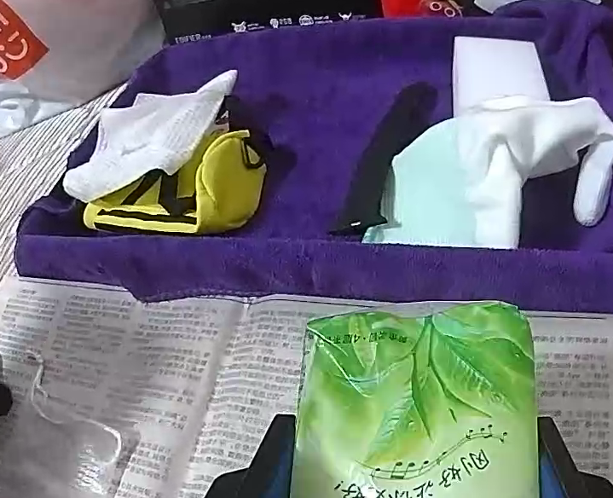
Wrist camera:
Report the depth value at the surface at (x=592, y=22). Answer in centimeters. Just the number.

26.5

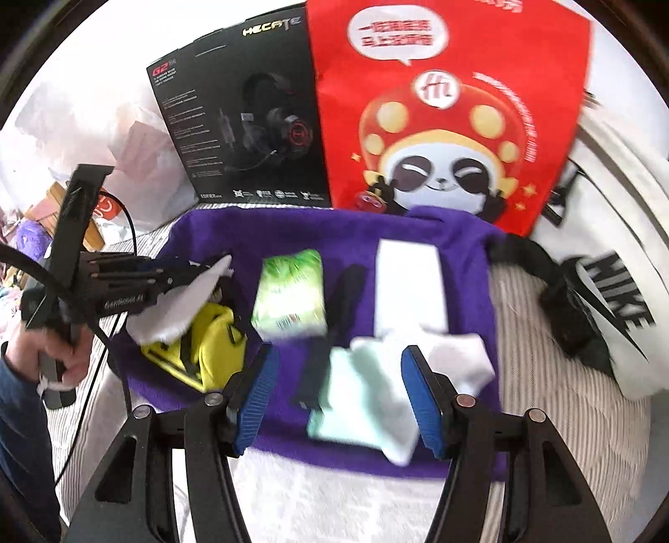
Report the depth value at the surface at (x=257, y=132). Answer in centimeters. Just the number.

22.8

